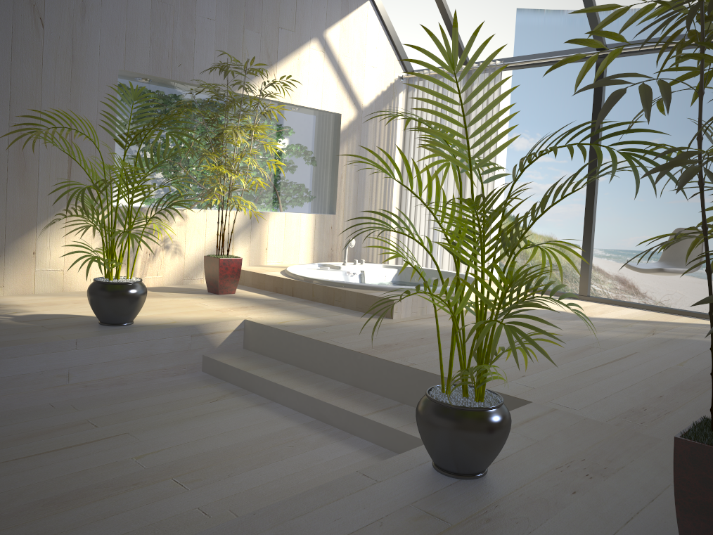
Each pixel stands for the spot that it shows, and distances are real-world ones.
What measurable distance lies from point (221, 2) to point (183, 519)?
13.5 feet

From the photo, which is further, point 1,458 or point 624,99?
point 624,99

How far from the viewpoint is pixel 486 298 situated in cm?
157

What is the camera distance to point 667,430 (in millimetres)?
2169

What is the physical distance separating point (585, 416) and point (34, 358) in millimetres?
2343

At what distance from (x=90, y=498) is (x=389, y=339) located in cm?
171

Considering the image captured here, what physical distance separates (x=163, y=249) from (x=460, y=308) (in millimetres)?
3544

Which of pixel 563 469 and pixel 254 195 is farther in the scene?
pixel 254 195

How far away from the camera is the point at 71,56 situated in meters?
4.06

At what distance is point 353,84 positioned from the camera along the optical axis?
19.5 ft

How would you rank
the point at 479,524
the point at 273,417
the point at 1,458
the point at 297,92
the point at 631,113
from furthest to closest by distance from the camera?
the point at 631,113
the point at 297,92
the point at 273,417
the point at 1,458
the point at 479,524

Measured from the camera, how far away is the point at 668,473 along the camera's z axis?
5.94 ft

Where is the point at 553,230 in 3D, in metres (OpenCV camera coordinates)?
(4.70, -0.89, 14.85)

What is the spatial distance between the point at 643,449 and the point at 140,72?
157 inches

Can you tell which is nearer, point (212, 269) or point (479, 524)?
point (479, 524)

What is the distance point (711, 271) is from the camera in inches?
51.2

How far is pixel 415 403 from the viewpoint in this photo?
110 inches

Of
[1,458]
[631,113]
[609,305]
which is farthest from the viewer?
[631,113]

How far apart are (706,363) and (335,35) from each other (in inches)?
163

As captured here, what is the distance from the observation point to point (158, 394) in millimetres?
3057

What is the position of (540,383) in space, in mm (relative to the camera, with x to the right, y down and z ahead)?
(776, 488, 2663)

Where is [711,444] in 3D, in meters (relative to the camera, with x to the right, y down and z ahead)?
(0.72, 0.36, 1.29)

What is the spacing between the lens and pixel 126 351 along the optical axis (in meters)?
3.15
